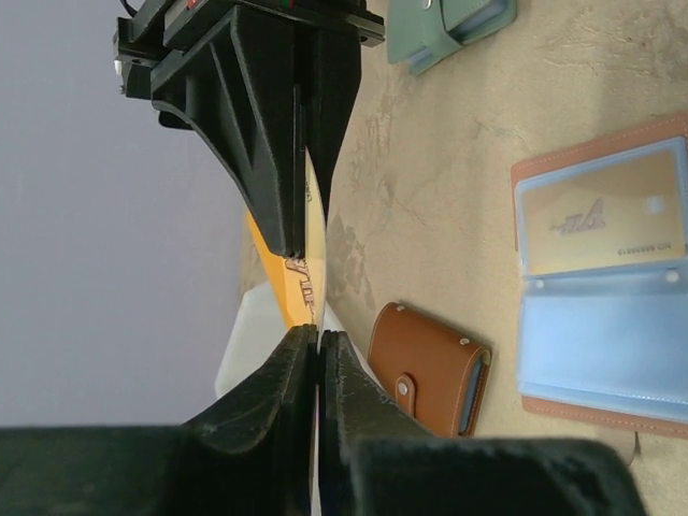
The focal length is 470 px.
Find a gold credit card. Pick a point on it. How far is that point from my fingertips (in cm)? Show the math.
Where the fingertips would meet: pixel (321, 337), depth: about 14.8 cm
Gold credit card: pixel (602, 217), depth: about 25.3 cm
Ahead = object depth - fingertip depth = 25.3 - 14.8 = 10.5 cm
Right of the fingertips: about 14.9 cm
Down from the fingertips: about -4.8 cm
Total distance = sqrt(ahead^2 + right^2 + down^2) = sqrt(10.5^2 + 14.9^2 + (-4.8)^2) = 18.8 cm
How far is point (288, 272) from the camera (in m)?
0.174
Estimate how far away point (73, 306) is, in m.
0.597
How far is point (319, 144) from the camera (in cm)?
16.9
